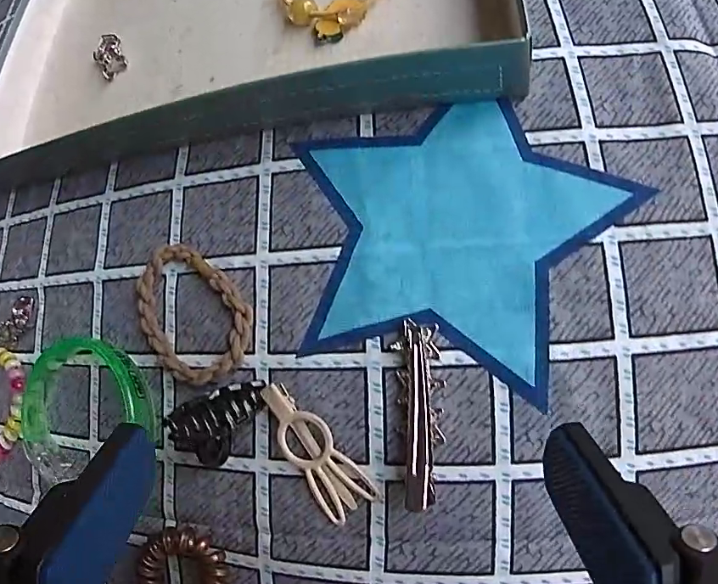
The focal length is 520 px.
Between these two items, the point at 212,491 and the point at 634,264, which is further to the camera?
the point at 212,491

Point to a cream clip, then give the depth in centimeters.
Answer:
(319,459), 17.3 centimeters

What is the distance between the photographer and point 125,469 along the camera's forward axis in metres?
0.09

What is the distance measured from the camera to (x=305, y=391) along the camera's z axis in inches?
7.22

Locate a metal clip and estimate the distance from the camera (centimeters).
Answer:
(417, 418), 16.5 centimeters

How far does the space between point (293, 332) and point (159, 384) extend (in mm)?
63

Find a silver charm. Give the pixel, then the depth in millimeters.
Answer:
(108, 54), 237 millimeters

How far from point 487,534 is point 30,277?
244 mm

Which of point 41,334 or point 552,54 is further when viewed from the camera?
point 41,334

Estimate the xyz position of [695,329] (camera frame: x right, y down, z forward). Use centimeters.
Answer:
(11.4, 1.3, 15.1)

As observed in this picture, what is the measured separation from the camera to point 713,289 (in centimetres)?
15.1

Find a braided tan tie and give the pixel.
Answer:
[193, 314]

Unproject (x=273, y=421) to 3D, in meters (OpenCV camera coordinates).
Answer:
(-0.031, 0.047, 0.184)

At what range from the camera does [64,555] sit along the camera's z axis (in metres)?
0.07

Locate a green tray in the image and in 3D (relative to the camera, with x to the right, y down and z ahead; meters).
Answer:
(275, 100), at (-0.031, -0.072, 0.187)

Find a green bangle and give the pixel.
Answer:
(89, 388)

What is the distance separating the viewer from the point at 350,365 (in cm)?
18.1

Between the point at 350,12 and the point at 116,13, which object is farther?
the point at 116,13

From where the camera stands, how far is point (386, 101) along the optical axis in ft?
0.62

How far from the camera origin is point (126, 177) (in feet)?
0.75

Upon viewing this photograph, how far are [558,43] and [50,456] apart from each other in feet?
0.95

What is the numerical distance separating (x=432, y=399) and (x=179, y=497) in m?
0.11

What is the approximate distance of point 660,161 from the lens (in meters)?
0.16
